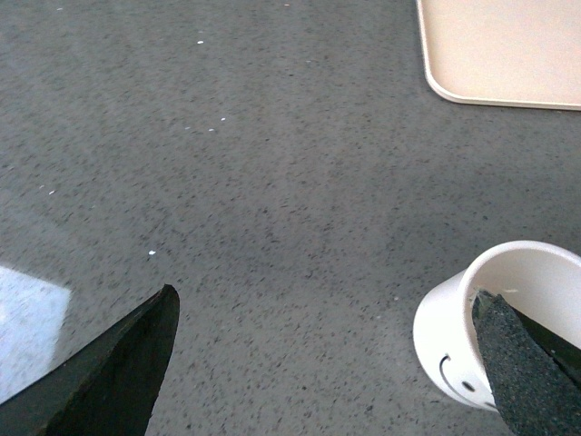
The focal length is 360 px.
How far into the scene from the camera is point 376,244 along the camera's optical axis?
0.284 meters

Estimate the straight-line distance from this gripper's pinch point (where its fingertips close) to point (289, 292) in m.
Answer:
0.169

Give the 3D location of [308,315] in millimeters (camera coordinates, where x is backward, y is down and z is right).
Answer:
(-262, 66, 13)

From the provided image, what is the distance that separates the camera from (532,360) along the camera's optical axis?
0.078m

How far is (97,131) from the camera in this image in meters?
0.320

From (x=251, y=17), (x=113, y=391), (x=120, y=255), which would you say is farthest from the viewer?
(x=251, y=17)

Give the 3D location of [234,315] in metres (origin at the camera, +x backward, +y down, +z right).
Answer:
(-0.261, 0.066, -0.040)

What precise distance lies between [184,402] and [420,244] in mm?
206

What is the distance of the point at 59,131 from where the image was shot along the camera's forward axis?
12.58 inches

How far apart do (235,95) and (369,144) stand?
0.133m

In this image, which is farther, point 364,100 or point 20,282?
point 364,100

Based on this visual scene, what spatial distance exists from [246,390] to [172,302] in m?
0.169

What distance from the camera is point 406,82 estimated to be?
1.153 feet

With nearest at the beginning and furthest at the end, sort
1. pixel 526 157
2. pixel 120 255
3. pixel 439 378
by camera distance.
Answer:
1. pixel 439 378
2. pixel 120 255
3. pixel 526 157

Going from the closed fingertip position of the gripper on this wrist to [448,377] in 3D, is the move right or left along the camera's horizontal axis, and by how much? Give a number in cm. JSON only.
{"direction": "right", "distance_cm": 8.4}

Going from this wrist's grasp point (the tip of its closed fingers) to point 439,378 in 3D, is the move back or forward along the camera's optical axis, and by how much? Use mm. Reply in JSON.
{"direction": "forward", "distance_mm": 124}

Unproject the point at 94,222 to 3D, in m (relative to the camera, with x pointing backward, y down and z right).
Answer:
(-0.284, -0.001, -0.154)

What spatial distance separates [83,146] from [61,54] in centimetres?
12.0

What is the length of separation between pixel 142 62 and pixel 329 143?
0.671ft

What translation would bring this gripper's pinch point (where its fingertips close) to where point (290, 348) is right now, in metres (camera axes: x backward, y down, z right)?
(-0.151, 0.066, -0.008)

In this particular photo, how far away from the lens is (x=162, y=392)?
0.238 m

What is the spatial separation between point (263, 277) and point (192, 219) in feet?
0.242

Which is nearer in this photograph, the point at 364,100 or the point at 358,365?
the point at 358,365

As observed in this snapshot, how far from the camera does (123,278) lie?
26.7 cm

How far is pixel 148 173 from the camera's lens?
303 mm

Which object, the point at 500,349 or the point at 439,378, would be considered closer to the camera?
the point at 500,349

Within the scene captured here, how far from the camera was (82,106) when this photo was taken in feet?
1.086
